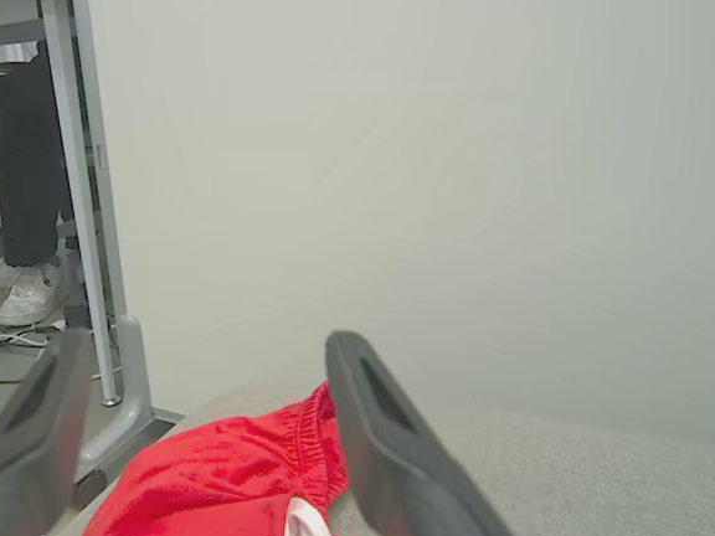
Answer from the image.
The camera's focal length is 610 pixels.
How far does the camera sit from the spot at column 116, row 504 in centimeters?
Roughly 26.6 cm.
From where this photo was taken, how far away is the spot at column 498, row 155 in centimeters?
Roughly 67.9 cm.
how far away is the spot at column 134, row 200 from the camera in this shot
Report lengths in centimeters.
Roughly 84.0 cm.
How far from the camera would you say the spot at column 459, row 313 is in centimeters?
Roughly 74.2 cm.
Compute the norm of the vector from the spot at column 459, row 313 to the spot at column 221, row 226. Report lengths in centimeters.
Roughly 32.3 cm.
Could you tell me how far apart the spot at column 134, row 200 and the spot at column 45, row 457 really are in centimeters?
Roughly 82.5 cm.
